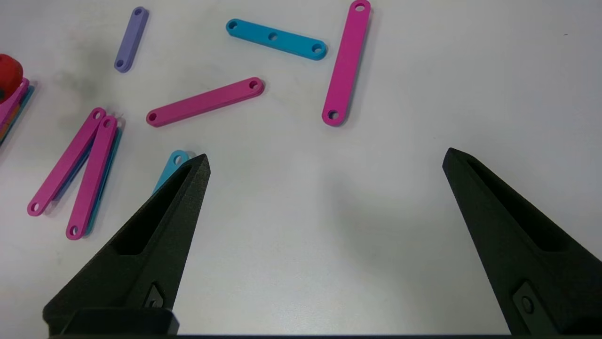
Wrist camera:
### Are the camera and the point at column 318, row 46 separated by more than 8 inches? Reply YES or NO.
YES

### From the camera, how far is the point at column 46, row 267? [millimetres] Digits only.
302

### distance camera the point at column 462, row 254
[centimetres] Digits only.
22.2

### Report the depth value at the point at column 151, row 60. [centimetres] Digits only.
34.7

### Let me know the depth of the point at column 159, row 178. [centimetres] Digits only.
30.0

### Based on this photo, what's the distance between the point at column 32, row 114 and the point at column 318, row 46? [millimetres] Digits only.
356

